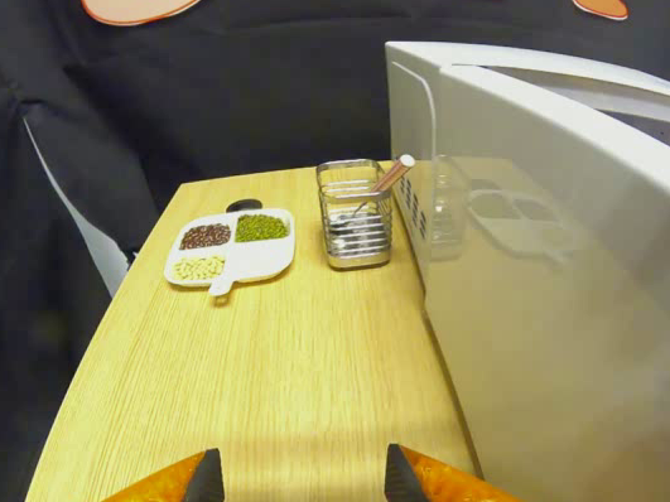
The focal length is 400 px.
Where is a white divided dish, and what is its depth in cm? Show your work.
Location: (259, 259)
Edge pixels: (166, 261), (294, 245)
Size in pixels = √((294 − 166)² + (261 − 245)²) = 129 px
True size ≈ 15.9 cm
Distance = focal length × true size / size in pixels = 400 × 15.9 / 129 = 49.3 cm
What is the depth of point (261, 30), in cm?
55.3
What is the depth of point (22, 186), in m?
0.665
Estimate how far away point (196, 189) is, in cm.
70.5
